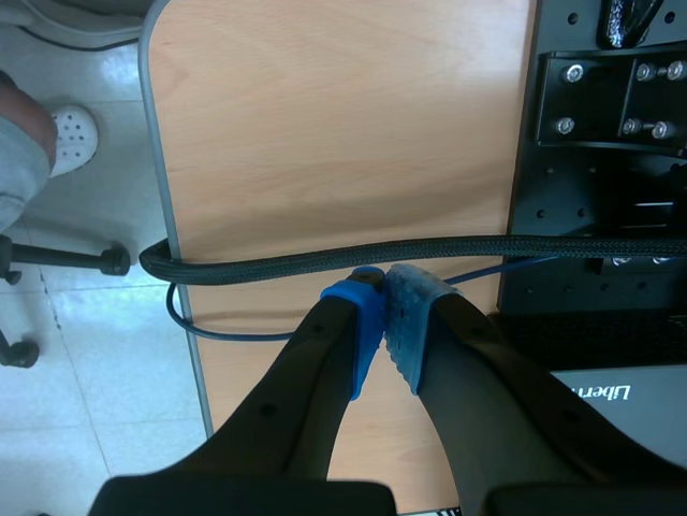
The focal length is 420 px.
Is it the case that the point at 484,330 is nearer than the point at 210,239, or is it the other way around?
the point at 484,330

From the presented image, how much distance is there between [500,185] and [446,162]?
0.140 ft

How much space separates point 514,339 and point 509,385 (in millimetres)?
240

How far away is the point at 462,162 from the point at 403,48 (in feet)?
0.267

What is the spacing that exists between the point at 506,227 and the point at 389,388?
15.9 cm

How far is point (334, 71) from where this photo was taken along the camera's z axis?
0.259 m

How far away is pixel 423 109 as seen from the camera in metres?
0.270

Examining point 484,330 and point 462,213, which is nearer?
point 484,330

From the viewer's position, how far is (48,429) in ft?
3.833

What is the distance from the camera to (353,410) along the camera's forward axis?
35.7 cm

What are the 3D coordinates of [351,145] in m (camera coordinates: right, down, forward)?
(0.003, -0.079, 0.276)

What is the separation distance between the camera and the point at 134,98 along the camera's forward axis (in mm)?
873

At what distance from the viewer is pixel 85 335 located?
1.062 m

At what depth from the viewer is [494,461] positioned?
0.250ft

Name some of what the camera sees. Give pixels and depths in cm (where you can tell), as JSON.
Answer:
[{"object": "black cable", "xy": [322, 260]}, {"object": "black mount", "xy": [612, 106], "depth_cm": 26.0}, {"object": "wooden desk", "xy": [322, 129], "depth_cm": 27.1}]

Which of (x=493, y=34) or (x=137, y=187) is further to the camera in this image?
(x=137, y=187)

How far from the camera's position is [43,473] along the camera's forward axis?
1.230m

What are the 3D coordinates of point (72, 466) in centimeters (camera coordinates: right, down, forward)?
(-80.5, 58.4, 122.3)
